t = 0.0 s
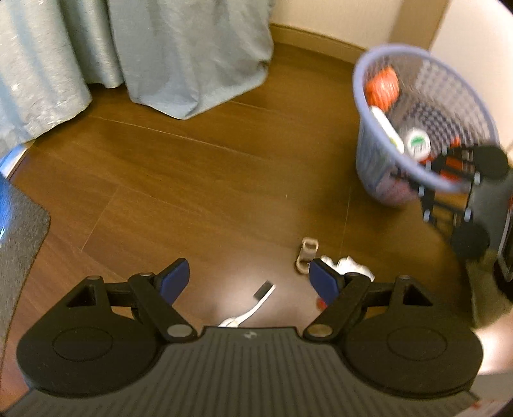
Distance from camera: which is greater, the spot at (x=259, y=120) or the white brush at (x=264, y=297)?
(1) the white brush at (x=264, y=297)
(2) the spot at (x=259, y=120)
2
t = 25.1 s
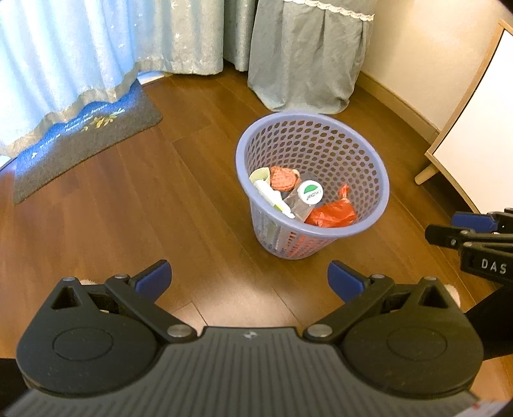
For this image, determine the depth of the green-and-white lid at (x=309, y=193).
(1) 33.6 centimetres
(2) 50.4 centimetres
1
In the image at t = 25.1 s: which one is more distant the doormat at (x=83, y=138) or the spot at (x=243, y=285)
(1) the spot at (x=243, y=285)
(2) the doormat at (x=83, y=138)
2
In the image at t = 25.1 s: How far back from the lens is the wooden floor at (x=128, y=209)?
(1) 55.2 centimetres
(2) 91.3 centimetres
1
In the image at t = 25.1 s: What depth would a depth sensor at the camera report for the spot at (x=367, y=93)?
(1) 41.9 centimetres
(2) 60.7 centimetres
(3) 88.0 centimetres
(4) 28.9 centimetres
3
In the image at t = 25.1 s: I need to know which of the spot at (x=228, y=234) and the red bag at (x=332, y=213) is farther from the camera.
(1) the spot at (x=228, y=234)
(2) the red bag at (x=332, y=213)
1
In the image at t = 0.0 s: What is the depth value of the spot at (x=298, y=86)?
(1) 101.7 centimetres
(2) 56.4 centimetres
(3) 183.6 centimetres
2
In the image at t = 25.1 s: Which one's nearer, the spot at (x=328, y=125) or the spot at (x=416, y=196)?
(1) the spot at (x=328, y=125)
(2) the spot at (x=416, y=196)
1
